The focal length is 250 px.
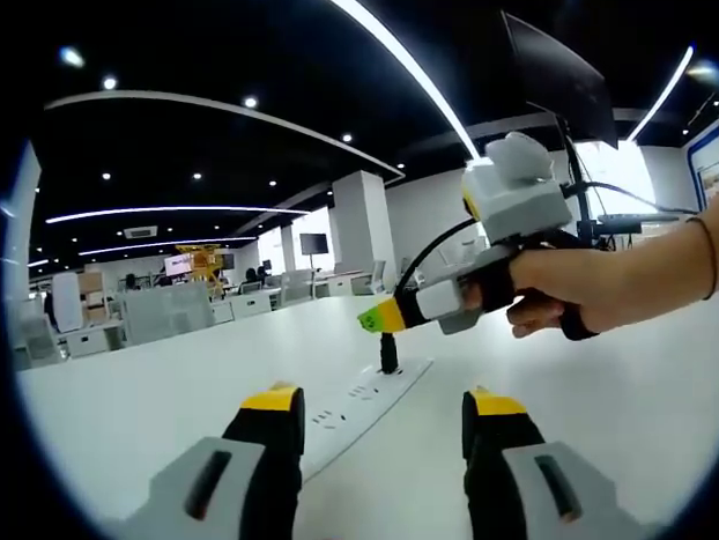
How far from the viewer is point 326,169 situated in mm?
4258

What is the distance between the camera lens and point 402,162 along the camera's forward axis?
14.317 feet

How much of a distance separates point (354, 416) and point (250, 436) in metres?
0.10

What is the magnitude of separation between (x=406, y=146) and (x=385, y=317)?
4.21 metres

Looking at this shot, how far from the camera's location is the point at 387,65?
185.9 centimetres

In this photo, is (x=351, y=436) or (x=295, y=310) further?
(x=295, y=310)

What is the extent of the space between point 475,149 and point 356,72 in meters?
2.42

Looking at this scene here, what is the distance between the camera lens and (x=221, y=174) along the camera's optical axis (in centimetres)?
342.9

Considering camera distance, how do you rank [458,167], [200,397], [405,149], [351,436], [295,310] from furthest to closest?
[458,167] > [405,149] > [295,310] > [200,397] > [351,436]

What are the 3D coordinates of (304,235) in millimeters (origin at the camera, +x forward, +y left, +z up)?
(3843, 888, 557)

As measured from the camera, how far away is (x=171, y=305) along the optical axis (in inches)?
33.13

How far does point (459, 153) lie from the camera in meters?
4.02

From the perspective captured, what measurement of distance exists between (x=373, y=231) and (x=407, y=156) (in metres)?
1.59

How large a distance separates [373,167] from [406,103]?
190.4 cm

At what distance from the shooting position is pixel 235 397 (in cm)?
19.2

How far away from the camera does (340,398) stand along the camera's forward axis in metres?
0.18

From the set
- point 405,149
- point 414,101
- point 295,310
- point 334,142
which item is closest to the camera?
point 295,310

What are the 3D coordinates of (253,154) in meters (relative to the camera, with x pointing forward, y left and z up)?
(3.201, 1.658, 1.768)

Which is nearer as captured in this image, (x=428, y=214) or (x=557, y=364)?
(x=557, y=364)

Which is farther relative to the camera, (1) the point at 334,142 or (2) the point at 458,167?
(2) the point at 458,167

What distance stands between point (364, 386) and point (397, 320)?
67 mm

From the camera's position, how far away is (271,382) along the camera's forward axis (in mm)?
226

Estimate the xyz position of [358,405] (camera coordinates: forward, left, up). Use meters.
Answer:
(0.167, 0.002, -0.103)
